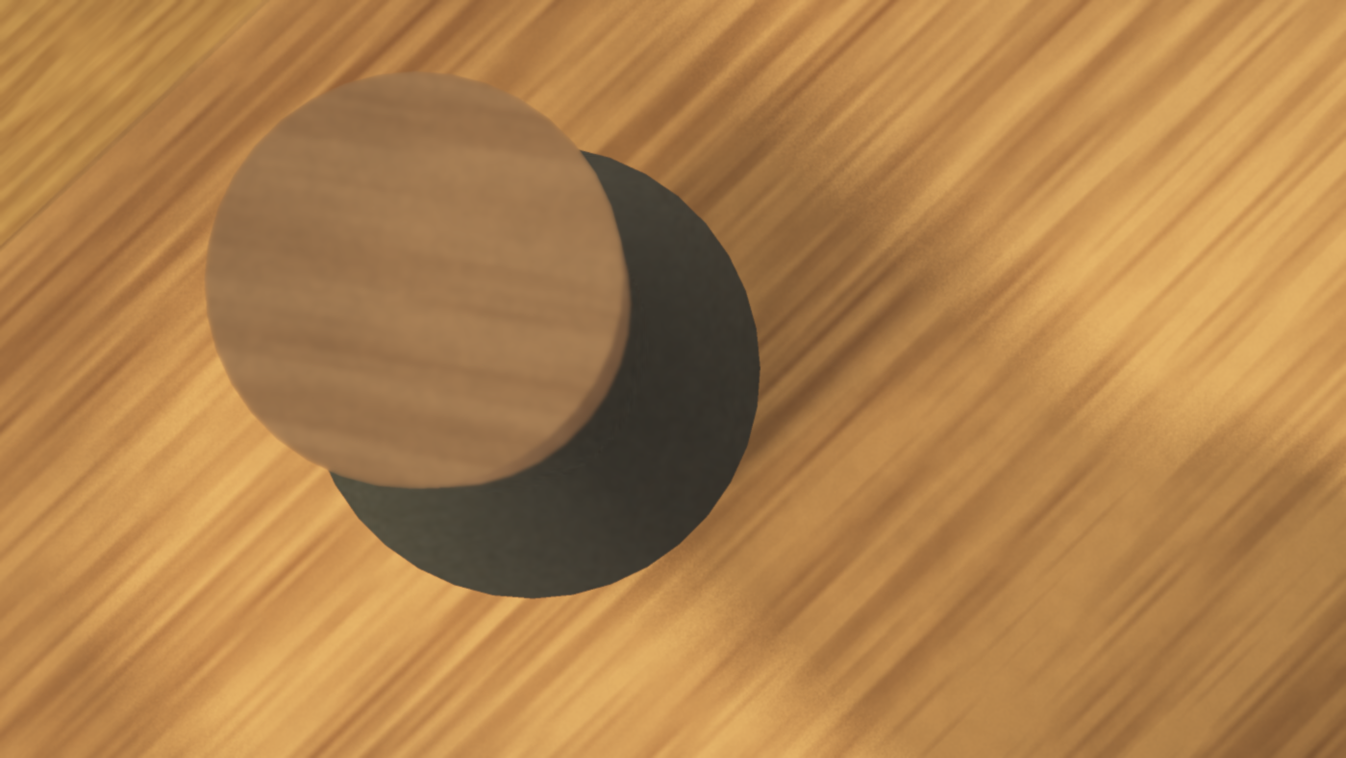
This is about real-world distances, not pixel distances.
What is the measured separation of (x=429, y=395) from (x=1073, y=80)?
268 millimetres

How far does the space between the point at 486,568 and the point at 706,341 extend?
0.130 feet

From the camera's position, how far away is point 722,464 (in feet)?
0.644

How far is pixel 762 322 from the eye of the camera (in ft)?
1.123

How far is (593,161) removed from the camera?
19.9 centimetres

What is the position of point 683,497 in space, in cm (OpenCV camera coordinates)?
(0.1, 1.5, 19.1)

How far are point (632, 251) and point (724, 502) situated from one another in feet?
0.577

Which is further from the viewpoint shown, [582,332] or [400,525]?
[400,525]

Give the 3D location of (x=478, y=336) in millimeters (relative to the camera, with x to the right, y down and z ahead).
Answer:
(-14, -3, 110)

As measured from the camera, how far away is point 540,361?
110 millimetres

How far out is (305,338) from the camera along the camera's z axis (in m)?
0.110

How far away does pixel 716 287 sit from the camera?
0.192 m

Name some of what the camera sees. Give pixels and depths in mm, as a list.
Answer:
- bottle (484, 334): 110 mm

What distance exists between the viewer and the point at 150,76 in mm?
1136

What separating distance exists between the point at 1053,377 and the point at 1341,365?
6.4 cm

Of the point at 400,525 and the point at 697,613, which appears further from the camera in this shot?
the point at 697,613

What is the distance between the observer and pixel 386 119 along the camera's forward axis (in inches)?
4.38

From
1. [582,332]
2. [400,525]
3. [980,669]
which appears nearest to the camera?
[582,332]
